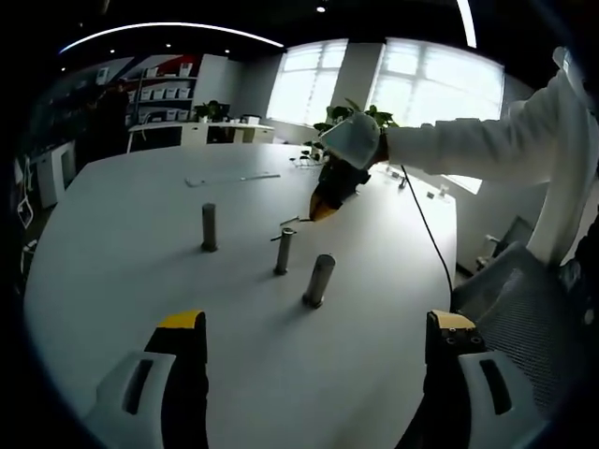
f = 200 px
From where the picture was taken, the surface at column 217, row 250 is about 10.1 inches away.
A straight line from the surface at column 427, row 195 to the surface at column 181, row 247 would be 49.2 inches long.
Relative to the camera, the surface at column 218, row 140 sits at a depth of 126.7 inches.
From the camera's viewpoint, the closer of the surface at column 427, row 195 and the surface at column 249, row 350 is the surface at column 249, row 350.
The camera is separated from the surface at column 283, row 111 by 137.1 inches.
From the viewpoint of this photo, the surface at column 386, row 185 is 36.7 inches away.
